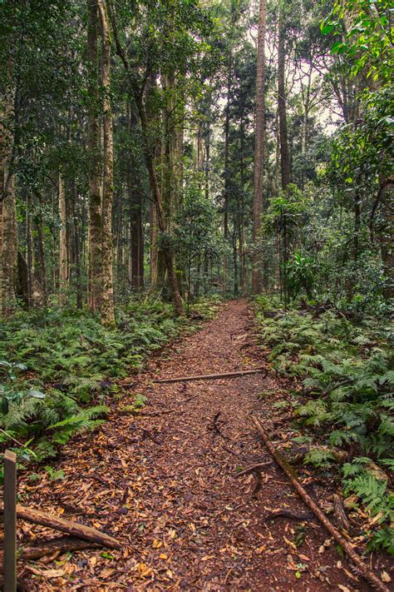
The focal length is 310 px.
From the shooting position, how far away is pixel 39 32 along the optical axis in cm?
645

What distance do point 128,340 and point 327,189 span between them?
8702mm

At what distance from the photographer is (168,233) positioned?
12.1 metres

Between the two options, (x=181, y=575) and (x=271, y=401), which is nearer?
(x=181, y=575)

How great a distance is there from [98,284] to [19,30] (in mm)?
6142

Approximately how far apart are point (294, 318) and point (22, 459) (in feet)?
24.1

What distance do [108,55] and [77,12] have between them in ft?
7.01

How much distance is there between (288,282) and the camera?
35.3 feet

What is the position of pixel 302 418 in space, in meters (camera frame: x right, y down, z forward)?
(1.40, 1.63, 4.19)

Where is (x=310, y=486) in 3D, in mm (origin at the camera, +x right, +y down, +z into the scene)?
(1091, 1831, 3023)

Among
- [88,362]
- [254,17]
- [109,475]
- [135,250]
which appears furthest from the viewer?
[254,17]

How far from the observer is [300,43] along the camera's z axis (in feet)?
66.8

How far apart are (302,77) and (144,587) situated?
96.0 ft

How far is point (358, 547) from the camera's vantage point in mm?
2359

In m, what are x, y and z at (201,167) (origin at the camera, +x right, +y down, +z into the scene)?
(0.44, -12.25, 30.08)

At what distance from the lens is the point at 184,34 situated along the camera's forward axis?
984cm

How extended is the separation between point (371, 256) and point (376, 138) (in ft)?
13.7

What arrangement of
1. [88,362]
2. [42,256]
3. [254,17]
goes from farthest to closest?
1. [254,17]
2. [42,256]
3. [88,362]

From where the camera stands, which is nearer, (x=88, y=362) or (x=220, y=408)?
(x=220, y=408)

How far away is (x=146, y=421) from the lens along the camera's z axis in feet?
14.9

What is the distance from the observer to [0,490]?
2.83m

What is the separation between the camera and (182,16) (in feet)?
32.1

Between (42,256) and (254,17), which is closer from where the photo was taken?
(42,256)
